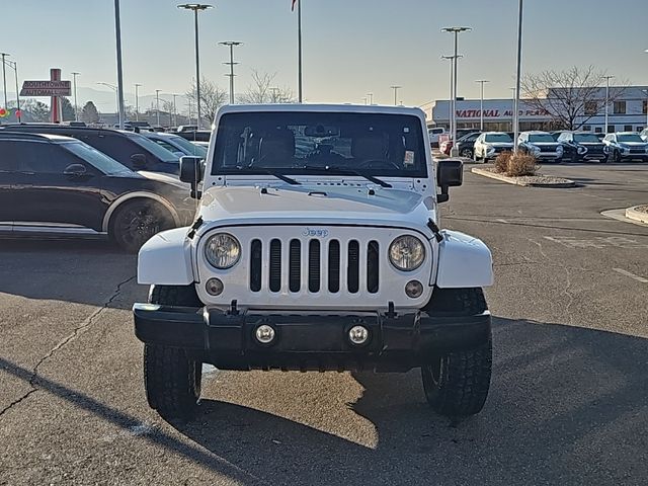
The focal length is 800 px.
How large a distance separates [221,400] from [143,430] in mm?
665

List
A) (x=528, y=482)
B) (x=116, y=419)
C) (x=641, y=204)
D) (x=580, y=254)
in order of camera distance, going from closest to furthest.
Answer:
(x=528, y=482)
(x=116, y=419)
(x=580, y=254)
(x=641, y=204)

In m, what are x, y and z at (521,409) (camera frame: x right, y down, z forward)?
(1.23, 1.04, 4.98)

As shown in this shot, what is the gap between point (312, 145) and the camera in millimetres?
5758

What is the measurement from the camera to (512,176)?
2697 cm

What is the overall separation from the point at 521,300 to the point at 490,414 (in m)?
3.38

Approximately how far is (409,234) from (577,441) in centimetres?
151

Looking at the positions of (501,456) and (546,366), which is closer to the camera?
(501,456)

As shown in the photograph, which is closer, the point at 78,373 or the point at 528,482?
the point at 528,482

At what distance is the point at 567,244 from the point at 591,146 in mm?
29651

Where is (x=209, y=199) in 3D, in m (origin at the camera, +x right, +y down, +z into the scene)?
(-0.74, -0.28, 5.14)

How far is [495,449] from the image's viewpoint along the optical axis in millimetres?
4387

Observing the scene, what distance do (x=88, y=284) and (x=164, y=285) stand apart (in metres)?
4.84

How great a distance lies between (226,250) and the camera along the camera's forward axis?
170 inches

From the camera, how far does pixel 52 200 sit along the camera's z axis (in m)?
10.9

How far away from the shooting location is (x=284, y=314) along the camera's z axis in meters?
4.18

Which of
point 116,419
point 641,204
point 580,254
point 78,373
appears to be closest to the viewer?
point 116,419

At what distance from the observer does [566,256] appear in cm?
1088

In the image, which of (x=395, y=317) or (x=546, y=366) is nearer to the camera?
(x=395, y=317)

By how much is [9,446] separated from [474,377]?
2610 mm

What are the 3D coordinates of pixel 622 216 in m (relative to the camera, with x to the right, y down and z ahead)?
(6.07, -0.55, 16.30)

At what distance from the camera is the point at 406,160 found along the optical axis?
228 inches

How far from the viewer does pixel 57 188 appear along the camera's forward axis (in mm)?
10898
